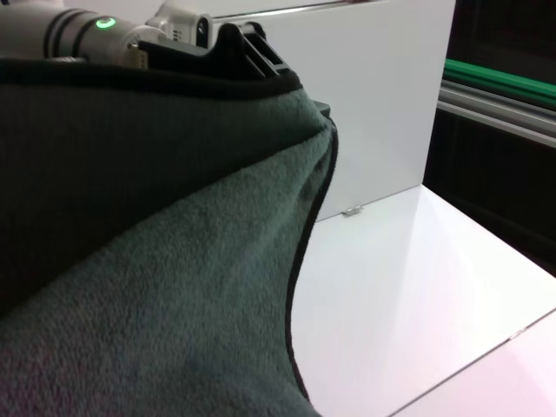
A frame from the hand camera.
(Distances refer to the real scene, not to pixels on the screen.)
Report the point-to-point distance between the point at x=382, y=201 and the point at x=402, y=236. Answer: 10.5cm
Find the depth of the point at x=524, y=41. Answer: 172.1cm
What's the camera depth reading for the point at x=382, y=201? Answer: 101.0cm
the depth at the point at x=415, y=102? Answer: 94.4cm
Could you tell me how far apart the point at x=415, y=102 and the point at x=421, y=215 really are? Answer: 20.7cm
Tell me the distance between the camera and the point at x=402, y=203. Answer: 100.7cm
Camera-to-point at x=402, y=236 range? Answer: 92.9cm
